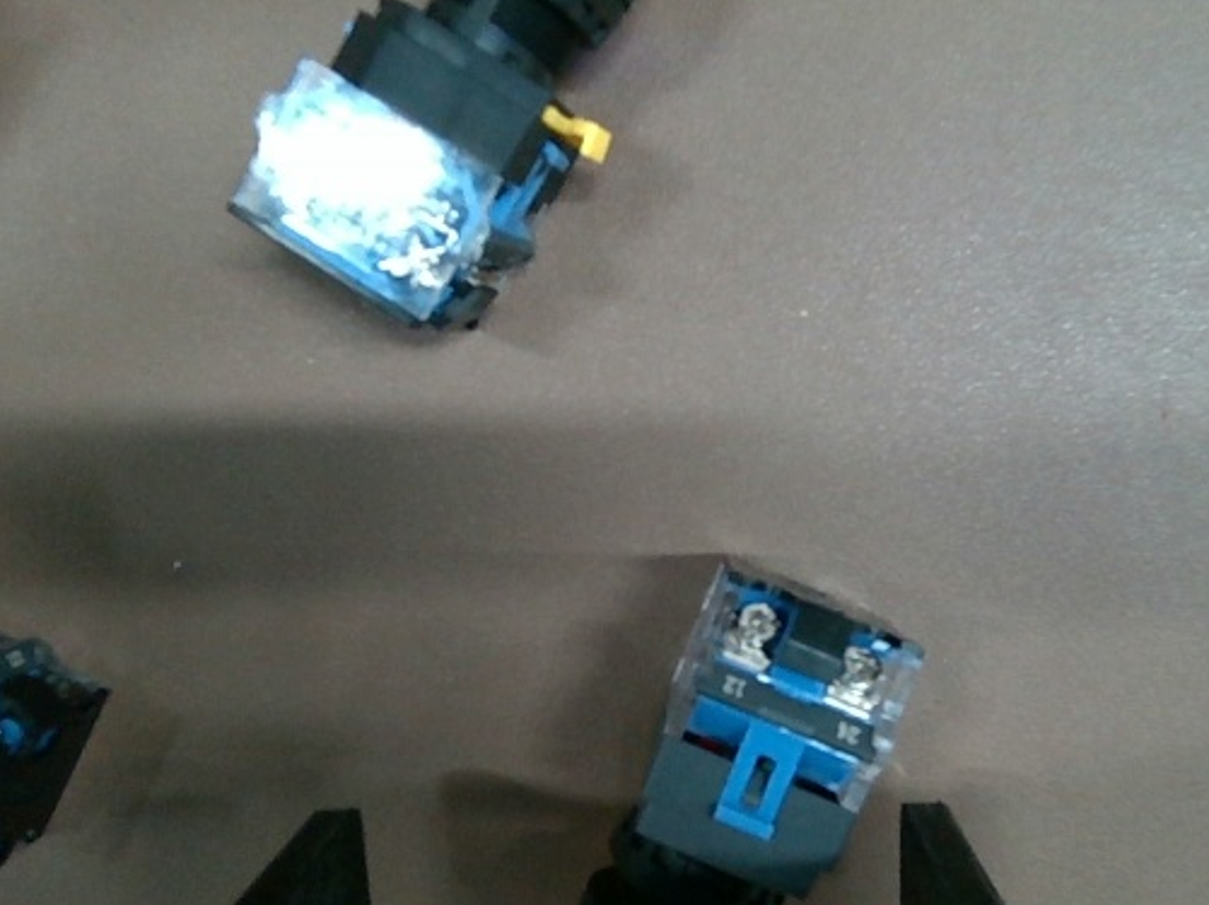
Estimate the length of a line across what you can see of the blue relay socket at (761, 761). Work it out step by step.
Real size ≈ 4.1 cm
Opposite edges: (719, 866), (829, 599)
Size in pixels = √((829 - 719)² + (866 - 599)²) = 289 px
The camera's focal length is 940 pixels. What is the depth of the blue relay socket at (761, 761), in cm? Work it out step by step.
Distance = focal length × real size / size in pixels = 940 × 4.1 / 289 = 13.3 cm
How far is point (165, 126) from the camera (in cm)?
15.9
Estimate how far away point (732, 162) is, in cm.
15.5
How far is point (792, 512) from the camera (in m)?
0.159
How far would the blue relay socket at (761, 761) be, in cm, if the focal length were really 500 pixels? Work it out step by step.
Distance = focal length × real size / size in pixels = 500 × 4.1 / 289 = 7.1 cm
